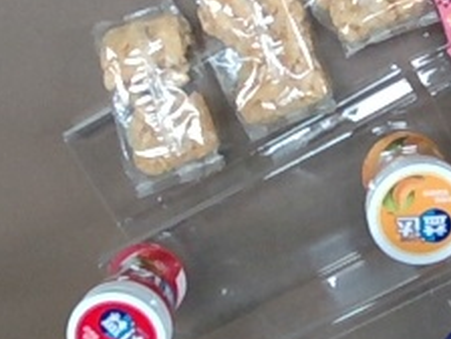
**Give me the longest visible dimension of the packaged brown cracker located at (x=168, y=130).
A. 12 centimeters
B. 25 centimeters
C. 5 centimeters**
A. 12 centimeters

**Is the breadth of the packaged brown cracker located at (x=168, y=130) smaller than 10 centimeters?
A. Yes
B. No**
A. Yes

